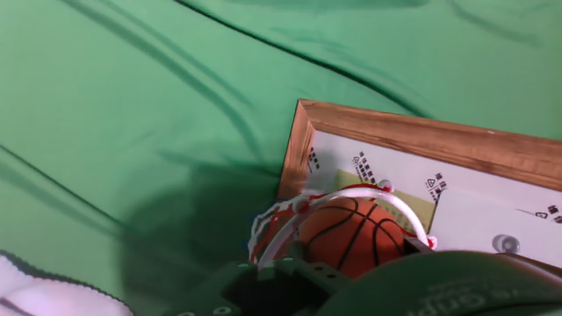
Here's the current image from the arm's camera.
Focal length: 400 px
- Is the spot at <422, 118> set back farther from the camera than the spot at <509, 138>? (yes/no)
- yes
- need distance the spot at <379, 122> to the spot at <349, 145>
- 4.5 cm
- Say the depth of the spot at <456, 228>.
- 29.0 cm
